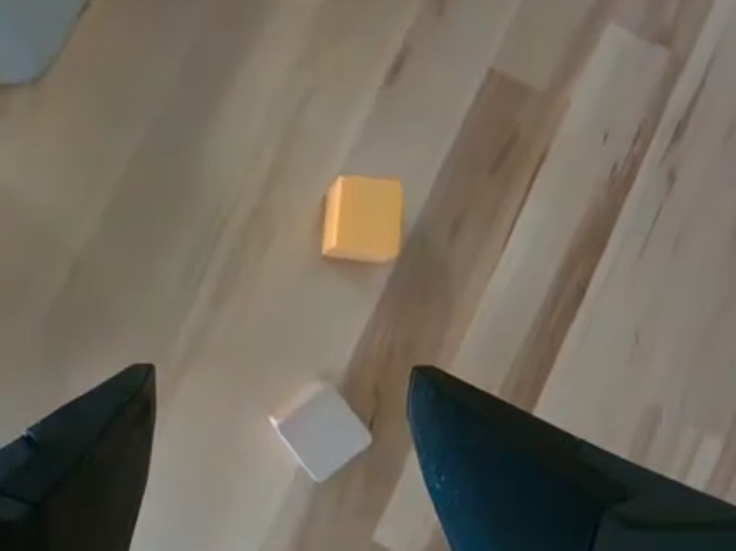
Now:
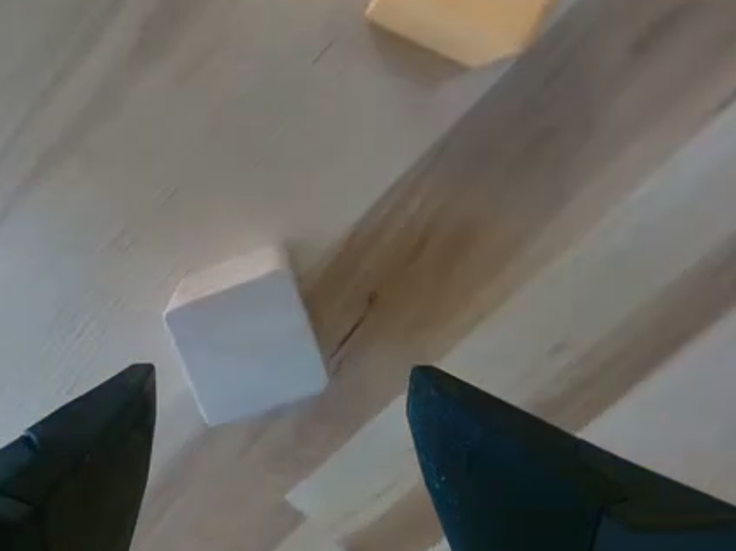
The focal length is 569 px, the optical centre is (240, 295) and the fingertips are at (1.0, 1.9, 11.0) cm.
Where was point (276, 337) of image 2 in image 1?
[335, 421]
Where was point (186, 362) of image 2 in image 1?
[294, 449]
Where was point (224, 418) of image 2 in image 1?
[325, 476]
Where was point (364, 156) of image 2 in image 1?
[344, 320]
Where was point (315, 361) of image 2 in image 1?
[361, 427]
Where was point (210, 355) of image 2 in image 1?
[306, 441]
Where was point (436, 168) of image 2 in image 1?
[381, 316]
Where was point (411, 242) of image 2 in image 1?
[385, 355]
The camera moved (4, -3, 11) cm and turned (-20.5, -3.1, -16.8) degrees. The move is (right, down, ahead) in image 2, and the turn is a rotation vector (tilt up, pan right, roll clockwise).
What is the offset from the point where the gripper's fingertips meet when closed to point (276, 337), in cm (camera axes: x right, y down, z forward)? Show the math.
Match in image 1: (335, 421)
Lens distortion: small
Without the rotation = (335, 421) rotated by (20.5, 3.1, 16.8) degrees = (354, 244)
Disparity in y = 244 - 337 = -93 px
Pixels from centre = 244 - 295 = -51 px
Depth = (focal length × move down - pixels from centre × move ahead) / disparity = (569 × (-3) - (-51) × 11) / (-93) = (-1707 - (-561)) / (-93) = -1146 / (-93) = 12.3 cm
Right of the camera = (x - centre x) × depth / focal length = (276 - 240) × 12.3 / 569 = 0.8 cm
Down from the camera = (y - centre y) × depth / focal length = (337 - 295) × 12.3 / 569 = 0.9 cm
From the fingertips = (right, down, depth) - fingertips = (0.8, 0.9, 12.3) - (1.0, 1.9, 11.0) = (-0.2, -1.0, 1.3) cm
Between the fingers? no
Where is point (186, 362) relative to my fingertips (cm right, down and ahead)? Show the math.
Match in image 1: (294, 449)
Lens distortion: small
Without the rotation = (294, 449) rotated by (20.5, 3.1, 16.8) degrees = (306, 258)
Disparity in x = 306 - 186 = 120 px
Pixels from centre = 306 - 240 = 66 px
Depth = (focal length × move right - pixels from centre × move ahead) / disparity = (569 × 4 - 66 × 11) / 120 = (2276 - 726) / 120 = 1550 / 120 = 12.9 cm
Right of the camera = (x - centre x) × depth / focal length = (186 - 240) × 12.9 / 569 = -1.2 cm
Down from the camera = (y - centre y) × depth / focal length = (362 - 295) × 12.9 / 569 = 1.5 cm
From the fingertips = (right, down, depth) - fingertips = (-1.2, 1.5, 12.9) - (1.0, 1.9, 11.0) = (-2.2, -0.4, 1.9) cm
Between the fingers? no
